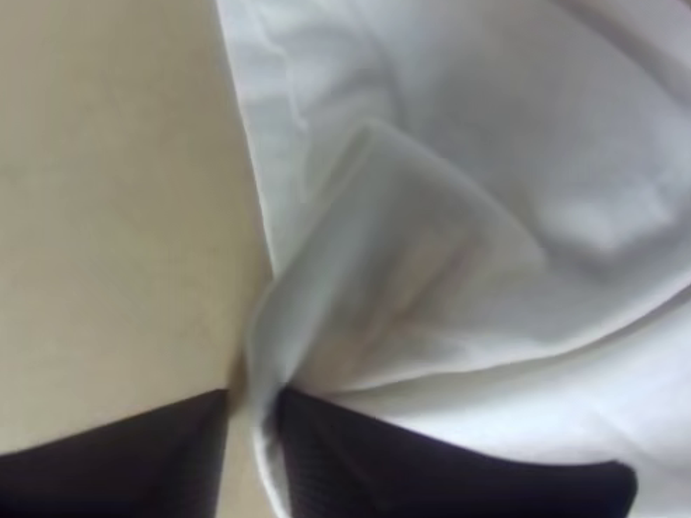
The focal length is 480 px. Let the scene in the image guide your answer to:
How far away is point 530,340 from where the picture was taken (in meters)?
0.125

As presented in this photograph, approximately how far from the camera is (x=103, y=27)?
119mm

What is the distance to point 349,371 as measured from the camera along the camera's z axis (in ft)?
0.386

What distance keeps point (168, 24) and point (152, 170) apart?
0.047 meters

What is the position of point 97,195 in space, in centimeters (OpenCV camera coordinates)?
(-6.3, -1.7, 11.2)

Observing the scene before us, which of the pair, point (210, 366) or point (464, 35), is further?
point (464, 35)

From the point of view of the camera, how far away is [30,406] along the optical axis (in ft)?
0.330

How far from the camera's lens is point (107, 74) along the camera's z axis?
117 mm

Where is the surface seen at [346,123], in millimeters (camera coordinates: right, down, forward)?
(1, -36, 125)

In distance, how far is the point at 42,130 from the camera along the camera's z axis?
0.111 meters

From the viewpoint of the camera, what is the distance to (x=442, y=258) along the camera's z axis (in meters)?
0.125

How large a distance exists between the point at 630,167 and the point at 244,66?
0.409 ft

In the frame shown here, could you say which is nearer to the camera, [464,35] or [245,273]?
[245,273]

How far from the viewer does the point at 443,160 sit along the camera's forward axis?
129 mm

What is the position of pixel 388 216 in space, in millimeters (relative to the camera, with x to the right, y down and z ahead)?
(11, -11, 124)

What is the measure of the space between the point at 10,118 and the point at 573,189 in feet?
0.548

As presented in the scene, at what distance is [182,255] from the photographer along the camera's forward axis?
114 mm

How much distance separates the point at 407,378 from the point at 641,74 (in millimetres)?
139

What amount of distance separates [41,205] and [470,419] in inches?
5.01

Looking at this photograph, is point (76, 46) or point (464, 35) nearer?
point (76, 46)

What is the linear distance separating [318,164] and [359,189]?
12 millimetres
